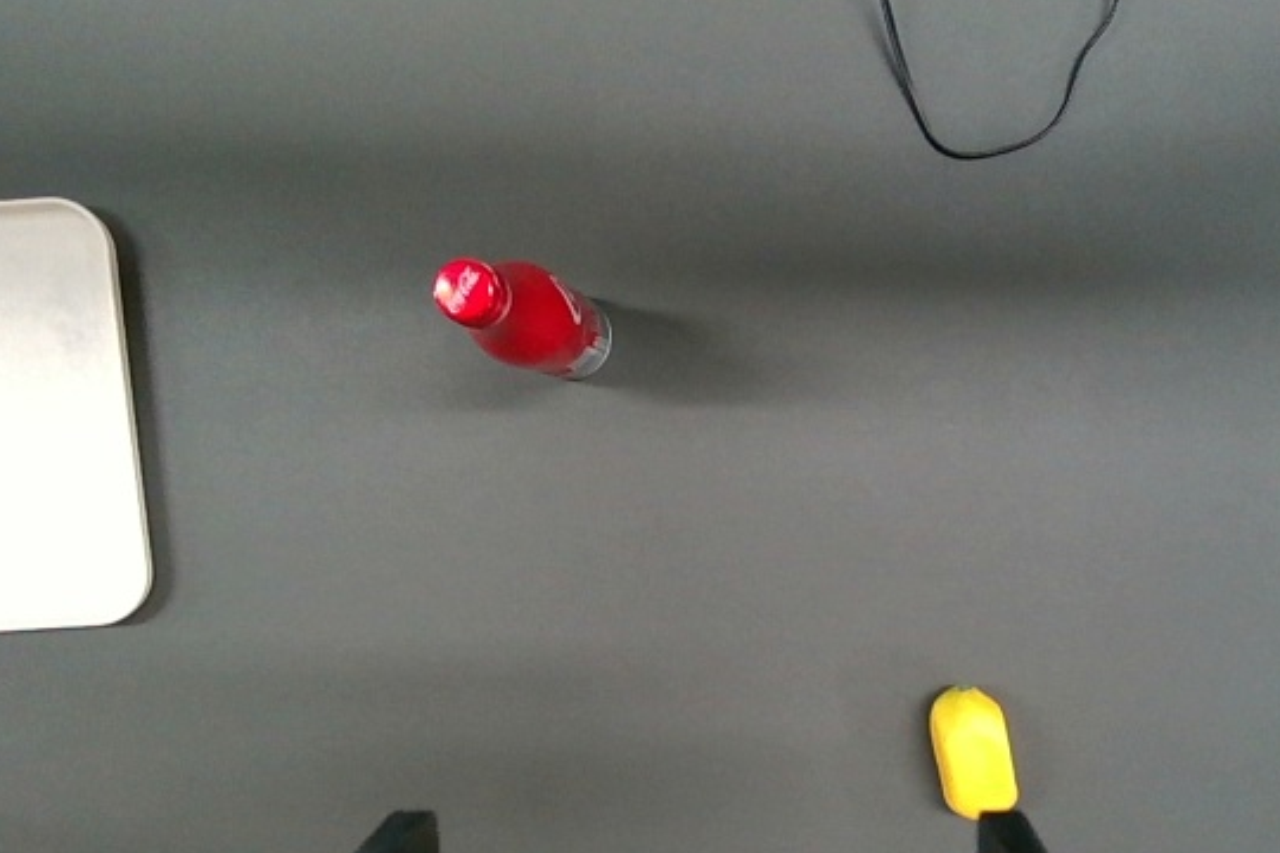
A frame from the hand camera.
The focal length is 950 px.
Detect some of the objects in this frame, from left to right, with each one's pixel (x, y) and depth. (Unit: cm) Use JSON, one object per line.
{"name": "red bottle", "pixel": [517, 311], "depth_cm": 43.2}
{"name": "yellow plastic object", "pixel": [968, 730], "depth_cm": 58.1}

